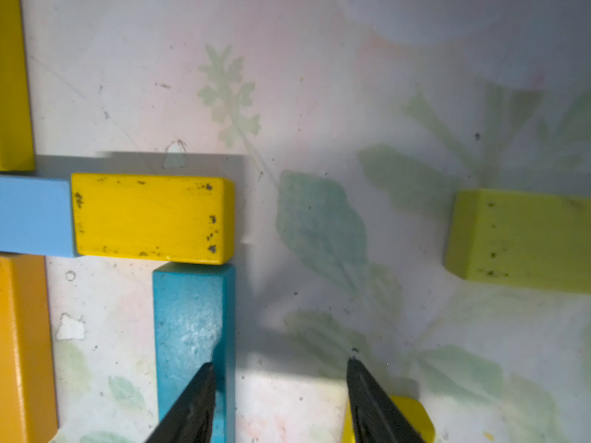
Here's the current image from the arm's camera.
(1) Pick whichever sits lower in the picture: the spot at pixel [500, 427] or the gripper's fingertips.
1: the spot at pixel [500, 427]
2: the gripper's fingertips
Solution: 1
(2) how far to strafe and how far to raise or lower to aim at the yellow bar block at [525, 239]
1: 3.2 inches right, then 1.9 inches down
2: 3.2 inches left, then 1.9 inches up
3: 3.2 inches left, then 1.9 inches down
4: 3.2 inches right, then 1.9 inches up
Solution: 4
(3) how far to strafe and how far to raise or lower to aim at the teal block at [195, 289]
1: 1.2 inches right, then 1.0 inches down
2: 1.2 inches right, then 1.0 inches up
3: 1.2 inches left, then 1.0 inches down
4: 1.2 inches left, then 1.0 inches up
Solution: 4
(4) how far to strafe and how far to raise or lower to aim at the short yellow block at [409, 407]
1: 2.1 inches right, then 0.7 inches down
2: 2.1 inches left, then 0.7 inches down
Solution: 1
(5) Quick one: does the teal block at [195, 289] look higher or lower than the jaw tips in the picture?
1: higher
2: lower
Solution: 1
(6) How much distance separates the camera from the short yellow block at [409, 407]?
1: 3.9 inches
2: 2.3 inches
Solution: 1
